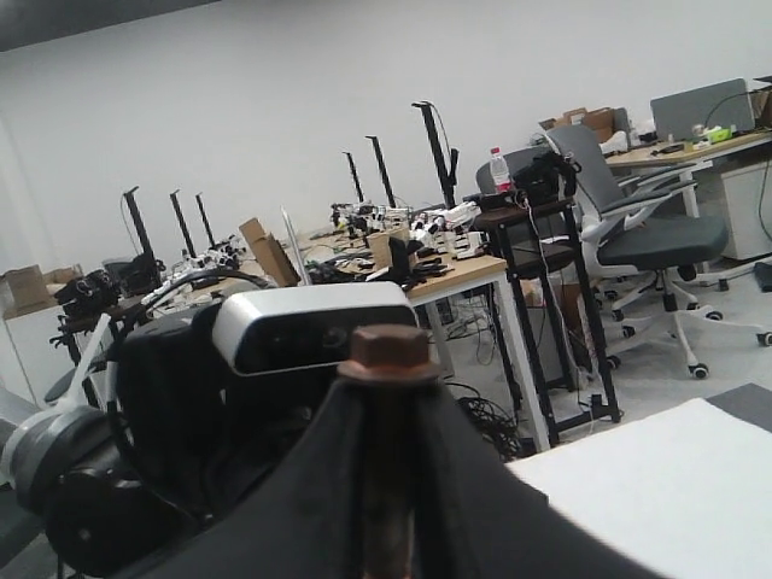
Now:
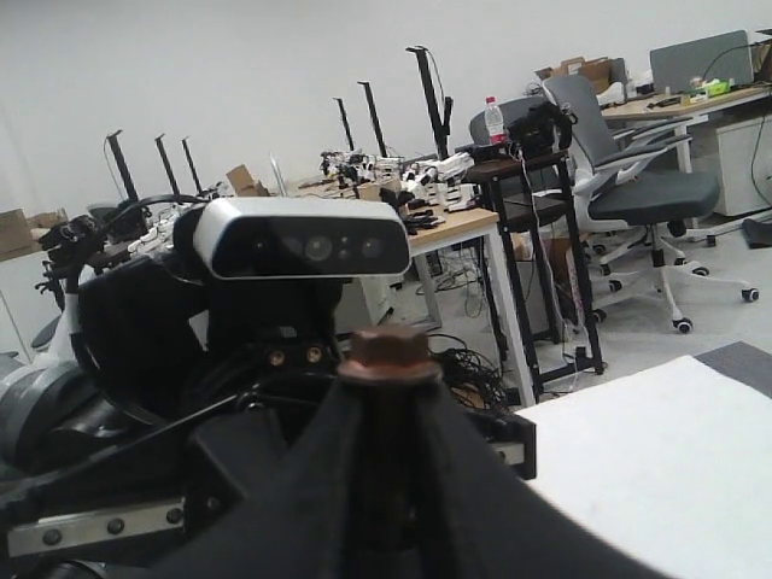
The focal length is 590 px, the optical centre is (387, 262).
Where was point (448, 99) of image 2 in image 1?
[454, 151]
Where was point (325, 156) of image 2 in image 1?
[335, 207]
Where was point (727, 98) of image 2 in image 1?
[730, 144]
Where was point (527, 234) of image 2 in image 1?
[537, 281]
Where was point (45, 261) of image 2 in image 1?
[60, 315]
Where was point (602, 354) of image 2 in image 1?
[618, 401]
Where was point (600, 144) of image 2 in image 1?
[605, 191]
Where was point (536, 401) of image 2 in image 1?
[550, 448]
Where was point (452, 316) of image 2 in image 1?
[465, 365]
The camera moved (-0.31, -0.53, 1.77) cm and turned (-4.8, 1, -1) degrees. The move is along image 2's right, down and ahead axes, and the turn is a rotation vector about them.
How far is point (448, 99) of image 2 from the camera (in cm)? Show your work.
In image 1: (454, 151)
Lens distortion: small
With the camera's turn undone = (454, 151) rotated by (4.8, -1, 1) degrees = (447, 100)
Disparity in x = 447 - 448 = -1 px, too small to triangulate
Estimated depth ≈ 207.5 cm
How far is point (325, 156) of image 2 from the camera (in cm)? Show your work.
In image 1: (335, 207)
Lens distortion: small
With the camera's turn undone = (335, 207) rotated by (4.8, -1, 1) degrees = (325, 155)
Disparity in y = 155 - 156 = -1 px, too small to triangulate
Estimated depth ≈ 442.4 cm
